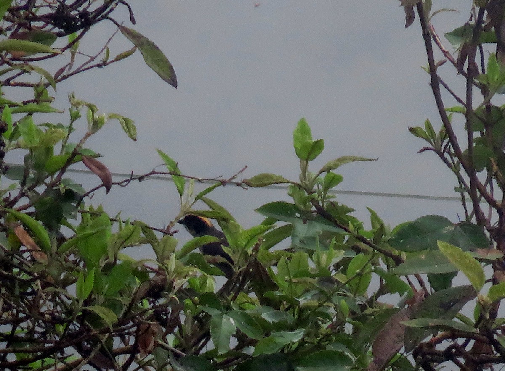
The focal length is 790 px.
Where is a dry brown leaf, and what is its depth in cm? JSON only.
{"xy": [30, 245], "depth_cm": 158.3}
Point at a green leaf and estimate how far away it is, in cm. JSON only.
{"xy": [436, 232], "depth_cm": 140.4}
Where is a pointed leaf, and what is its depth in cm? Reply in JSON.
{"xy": [439, 324], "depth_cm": 121.8}
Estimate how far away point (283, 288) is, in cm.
152.0
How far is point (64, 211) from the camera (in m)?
1.656
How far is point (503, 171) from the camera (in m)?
1.476
